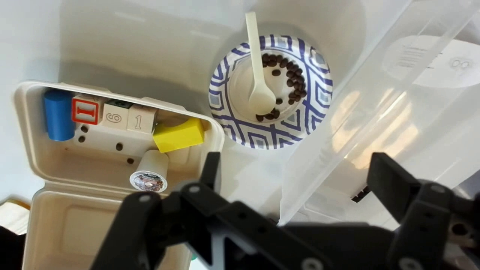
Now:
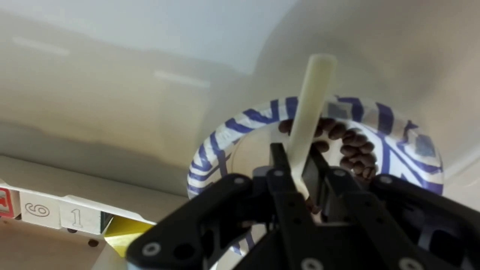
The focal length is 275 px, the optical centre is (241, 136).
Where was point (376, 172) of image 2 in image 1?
[305, 87]
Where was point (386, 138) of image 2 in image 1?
[304, 57]
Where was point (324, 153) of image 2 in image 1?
[277, 76]
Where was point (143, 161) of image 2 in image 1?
[176, 89]
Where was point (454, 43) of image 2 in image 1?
[329, 15]
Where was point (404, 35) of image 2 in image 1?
[308, 11]
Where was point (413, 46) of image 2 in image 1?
[313, 16]
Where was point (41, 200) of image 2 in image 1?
[117, 110]
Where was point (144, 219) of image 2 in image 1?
[186, 110]
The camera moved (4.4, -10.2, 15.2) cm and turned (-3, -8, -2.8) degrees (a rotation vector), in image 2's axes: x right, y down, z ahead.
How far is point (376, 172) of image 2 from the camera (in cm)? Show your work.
Match in image 1: (305, 87)
Lens distortion: small
Without the rotation = (305, 87) rotated by (3, 8, 2.8) degrees = (351, 74)
Parallax in y = 74 - 172 = -98 px
Pixels from centre = 74 - 136 = -62 px
Depth = (focal length * move down - pixels from centre * move ahead) / parallax = (275 * (-10.2) - (-62) * 15.2) / (-98) = (-2805 - (-942.4)) / (-98) = -1862.6 / (-98) = 19.0 cm
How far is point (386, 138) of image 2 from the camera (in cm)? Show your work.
Match in image 1: (304, 57)
Lens distortion: small
Without the rotation = (304, 57) rotated by (3, 8, 2.8) degrees = (352, 42)
Parallax in y = 42 - 138 = -96 px
Pixels from centre = 42 - 136 = -94 px
Depth = (focal length * move down - pixels from centre * move ahead) / parallax = (275 * (-10.2) - (-94) * 15.2) / (-96) = (-2805 - (-1428.8)) / (-96) = -1376.2 / (-96) = 14.3 cm
